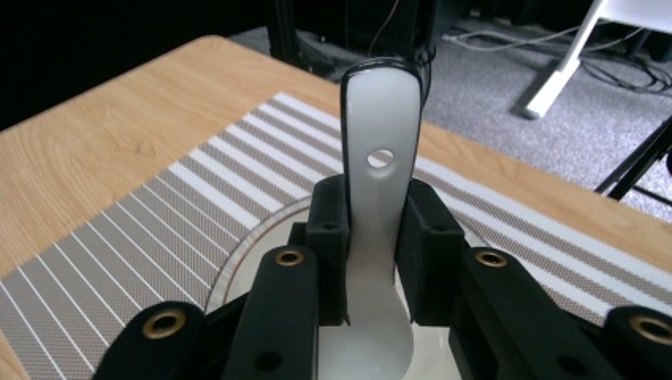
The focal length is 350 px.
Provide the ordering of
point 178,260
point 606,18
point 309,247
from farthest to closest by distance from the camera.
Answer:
point 606,18
point 178,260
point 309,247

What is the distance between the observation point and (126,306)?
0.756 feet

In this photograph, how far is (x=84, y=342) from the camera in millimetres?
215

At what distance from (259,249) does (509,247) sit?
0.608ft

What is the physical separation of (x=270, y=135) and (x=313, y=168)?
6.4cm

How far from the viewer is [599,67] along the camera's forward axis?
5.064 ft

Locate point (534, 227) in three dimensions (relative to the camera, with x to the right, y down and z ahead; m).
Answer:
(0.153, 0.029, 0.263)

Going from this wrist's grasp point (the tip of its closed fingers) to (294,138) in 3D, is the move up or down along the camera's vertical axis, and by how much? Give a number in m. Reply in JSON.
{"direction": "up", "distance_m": 0.057}

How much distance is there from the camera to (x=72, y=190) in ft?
0.983

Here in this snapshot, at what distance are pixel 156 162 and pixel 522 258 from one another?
0.320 m

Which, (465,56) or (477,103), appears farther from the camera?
(465,56)

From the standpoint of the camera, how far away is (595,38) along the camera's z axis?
1.595 m

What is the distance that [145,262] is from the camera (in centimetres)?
25.2

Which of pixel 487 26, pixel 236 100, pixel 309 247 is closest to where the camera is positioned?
pixel 309 247

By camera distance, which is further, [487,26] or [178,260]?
[487,26]

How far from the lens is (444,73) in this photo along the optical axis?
1547 millimetres

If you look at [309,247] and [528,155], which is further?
[528,155]

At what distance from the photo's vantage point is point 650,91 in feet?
4.648

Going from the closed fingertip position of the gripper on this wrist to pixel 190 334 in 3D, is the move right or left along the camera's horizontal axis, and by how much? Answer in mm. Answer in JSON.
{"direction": "left", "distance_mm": 32}

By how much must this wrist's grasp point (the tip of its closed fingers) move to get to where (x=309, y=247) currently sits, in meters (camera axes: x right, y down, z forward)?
(-0.015, 0.006, -0.035)

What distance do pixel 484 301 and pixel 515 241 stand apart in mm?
222

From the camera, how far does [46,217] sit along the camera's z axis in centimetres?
28.1

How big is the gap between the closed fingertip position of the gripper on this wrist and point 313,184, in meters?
0.188

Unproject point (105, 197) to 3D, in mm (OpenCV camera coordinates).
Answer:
(-197, 7, 294)

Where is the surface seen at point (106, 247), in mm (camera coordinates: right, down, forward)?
(-174, 44, 261)

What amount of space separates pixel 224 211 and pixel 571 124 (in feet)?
4.712

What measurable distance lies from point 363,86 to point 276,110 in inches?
12.04
